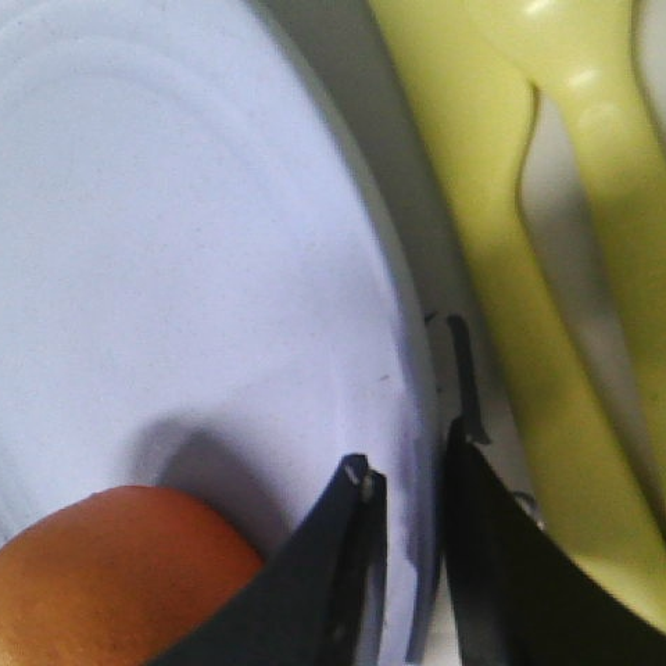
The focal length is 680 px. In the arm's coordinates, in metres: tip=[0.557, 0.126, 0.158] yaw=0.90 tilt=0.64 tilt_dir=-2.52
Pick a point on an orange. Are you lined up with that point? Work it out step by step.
Orange: pixel (99, 586)
Going straight down, the gripper lands at: (423, 499)
Offset right in the picture ≈ -0.055 m
Offset up in the picture ≈ -0.019 m
Picture right, in the arm's axes = (cos(yaw), sin(yaw)) = (cos(0.90), sin(0.90)) = (0.622, 0.783)
Picture up, in the arm's axes = (-sin(yaw), cos(yaw)) = (-0.783, 0.622)
Move = offset right · picture right + offset up · picture up = -0.055 · (0.622, 0.783) + (-0.019) · (-0.783, 0.622) = (-0.019, -0.055) m
New position = tip + move = (0.557, 0.126) + (-0.019, -0.055) = (0.538, 0.071) m
Length of the move = √((-0.019)² + (-0.055)²) = 0.058 m
Lined up (within 0.02 m)? 0.058 ≥ 0.02, so no
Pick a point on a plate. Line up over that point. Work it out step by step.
Plate: pixel (190, 312)
Going straight down, the gripper lands at: (423, 499)
Offset right in the picture ≈ -0.070 m
Offset up in the picture ≈ 0.026 m
Picture right, in the arm's axes = (cos(yaw), sin(yaw)) = (cos(0.90), sin(0.90)) = (0.622, 0.783)
Picture up, in the arm's axes = (-sin(yaw), cos(yaw)) = (-0.783, 0.622)
Move = offset right · picture right + offset up · picture up = -0.070 · (0.622, 0.783) + 0.026 · (-0.783, 0.622) = (-0.064, -0.039) m
New position = tip + move = (0.557, 0.126) + (-0.064, -0.039) = (0.493, 0.087) m
Length of the move = √((-0.064)² + (-0.039)²) = 0.075 m
Lined up already (within 0.02 m)? 0.075 ≥ 0.02, so no
